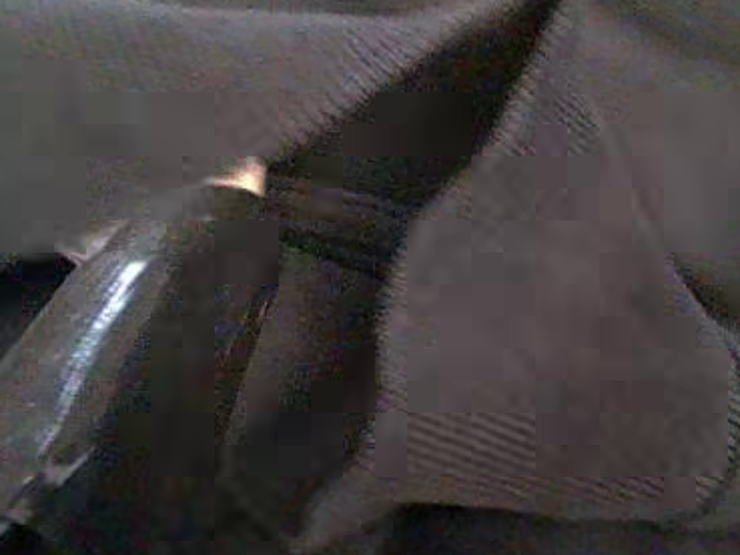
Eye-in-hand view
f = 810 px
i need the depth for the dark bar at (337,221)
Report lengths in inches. Approx. 4.3 inches.
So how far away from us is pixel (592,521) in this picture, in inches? Approx. 4.4 inches.
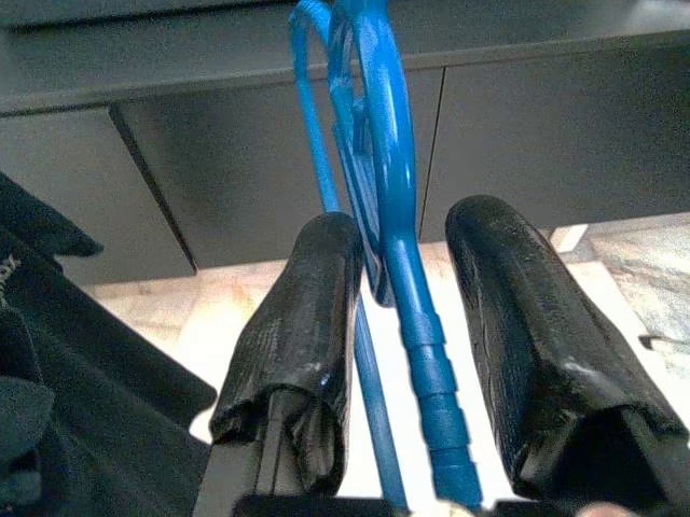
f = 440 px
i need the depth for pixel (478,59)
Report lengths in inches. Approx. 20.0 inches.
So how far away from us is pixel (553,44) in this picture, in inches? Approx. 20.2 inches.
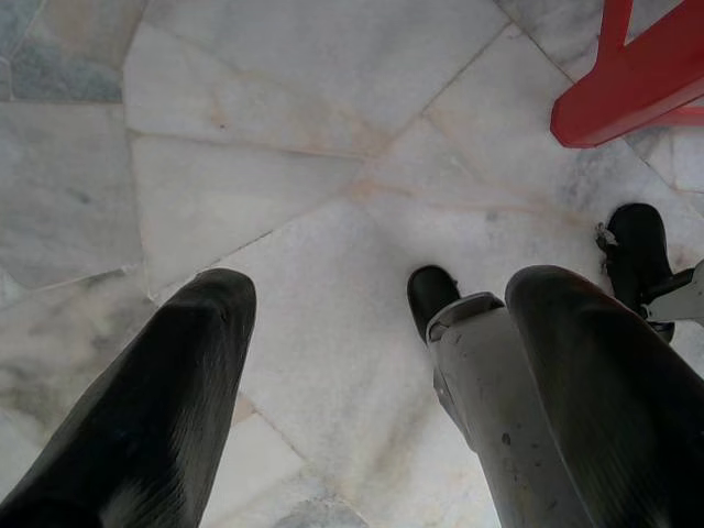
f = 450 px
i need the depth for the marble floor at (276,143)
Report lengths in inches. Approx. 24.8 inches.
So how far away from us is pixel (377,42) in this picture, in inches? Approx. 24.0 inches.
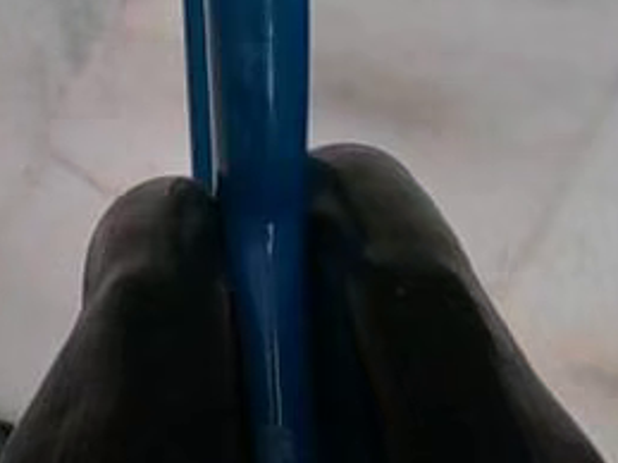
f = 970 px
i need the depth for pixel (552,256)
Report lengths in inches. Approx. 27.6 inches.
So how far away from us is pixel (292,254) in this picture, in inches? Approx. 3.2 inches.
